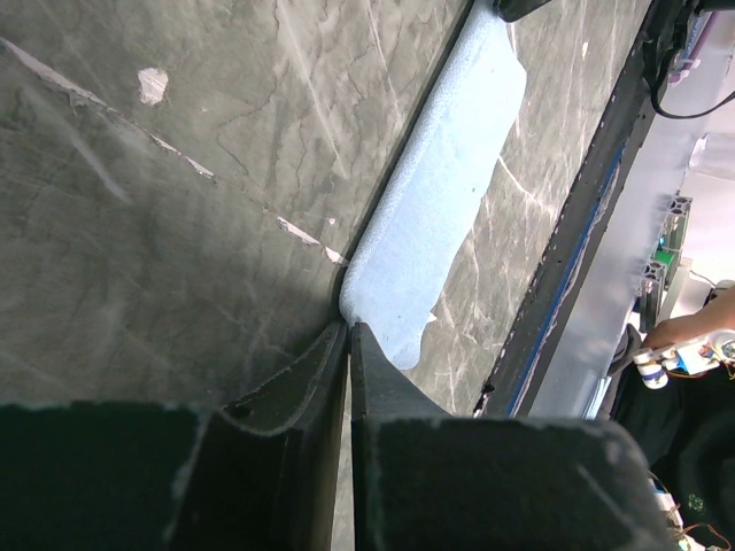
Q1. Q: distance between point x=575, y=198 and point x=574, y=321 in cm?
A1. About 14.9 centimeters.

Q2. Measure point x=434, y=373 to point x=532, y=147, straight line. Use cm.
A2. About 12.6 centimeters.

Q3. I want to know how far point x=304, y=46 is from point x=312, y=398. Use cm.
A3. About 8.3 centimeters.

Q4. Find the depth of point x=532, y=147. Use cm.
A4. About 23.2 centimeters.

Q5. Which one is closer up, point x=312, y=398 or point x=434, y=373?
A5. Point x=312, y=398.

Q6. Which object, point x=575, y=198 or point x=693, y=54, has more distance to the camera?
A6. Point x=693, y=54.

